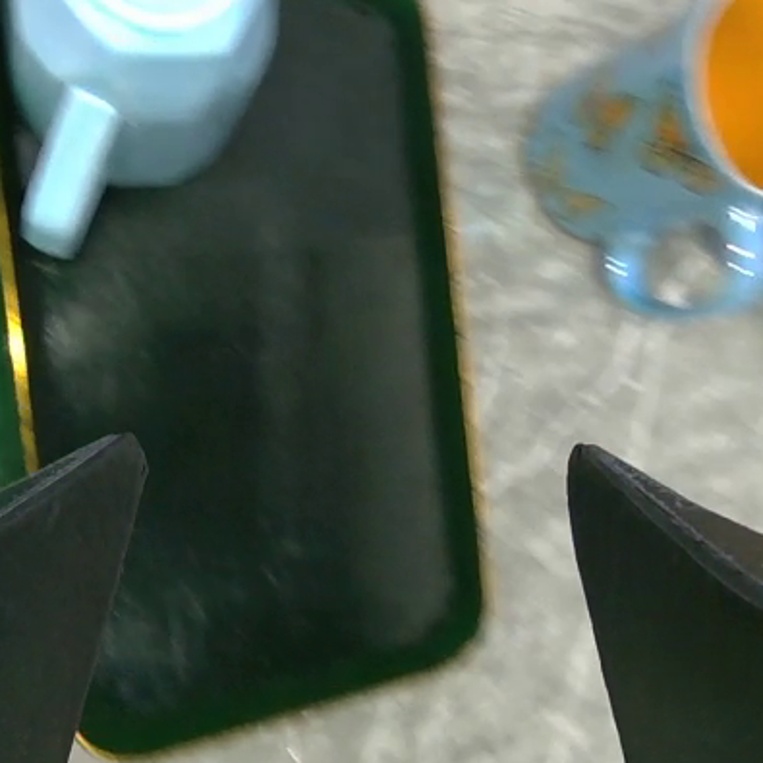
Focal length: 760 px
Input: To keep clear of the light blue mug at column 630, row 130, which way should the gripper head, right or left, from the camera's view?
Output: left
Input: Which side of the light blue mug at column 630, row 130 is its far side from the gripper, right or left, as the camera sees it?
Output: right
